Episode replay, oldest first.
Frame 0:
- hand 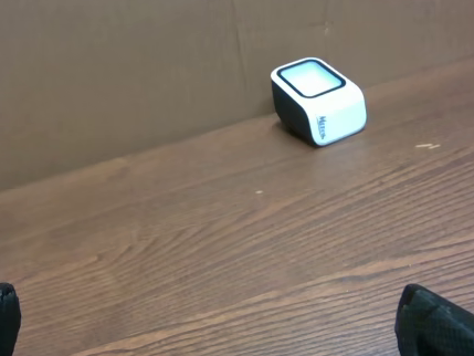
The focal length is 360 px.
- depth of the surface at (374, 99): 607 millimeters
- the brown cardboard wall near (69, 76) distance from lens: 549 millimeters
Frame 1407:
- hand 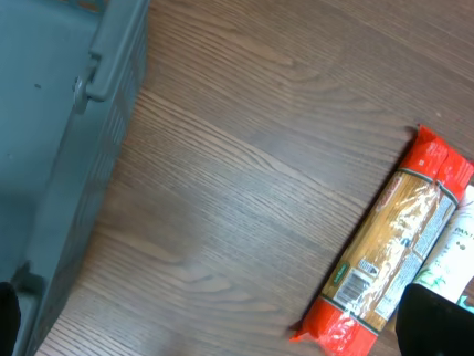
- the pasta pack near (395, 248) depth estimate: 427 millimeters
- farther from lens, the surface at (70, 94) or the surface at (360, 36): The surface at (360, 36)
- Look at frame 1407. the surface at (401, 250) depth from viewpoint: 426 millimeters
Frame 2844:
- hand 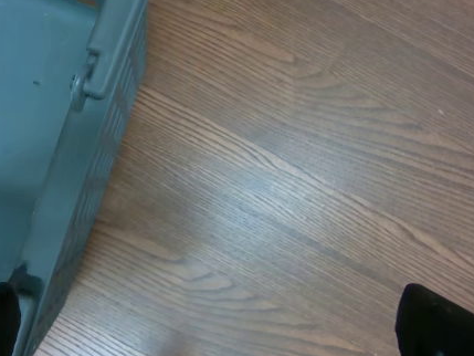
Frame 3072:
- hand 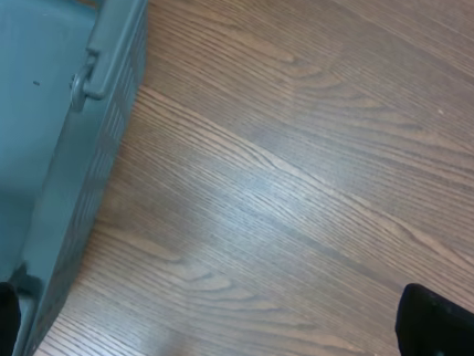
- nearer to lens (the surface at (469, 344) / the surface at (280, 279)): The surface at (469, 344)
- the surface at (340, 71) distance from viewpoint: 464 millimeters
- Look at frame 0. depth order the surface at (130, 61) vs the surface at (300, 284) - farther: The surface at (130, 61)
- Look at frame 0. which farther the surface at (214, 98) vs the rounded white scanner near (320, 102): The surface at (214, 98)
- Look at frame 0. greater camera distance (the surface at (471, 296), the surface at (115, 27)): The surface at (115, 27)
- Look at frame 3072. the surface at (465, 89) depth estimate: 489 millimeters
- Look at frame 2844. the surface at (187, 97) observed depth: 433 millimeters
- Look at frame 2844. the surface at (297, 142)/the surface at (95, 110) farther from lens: The surface at (297, 142)
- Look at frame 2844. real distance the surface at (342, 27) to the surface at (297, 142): 160 millimeters
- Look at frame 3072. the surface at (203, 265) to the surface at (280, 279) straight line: 94 millimeters
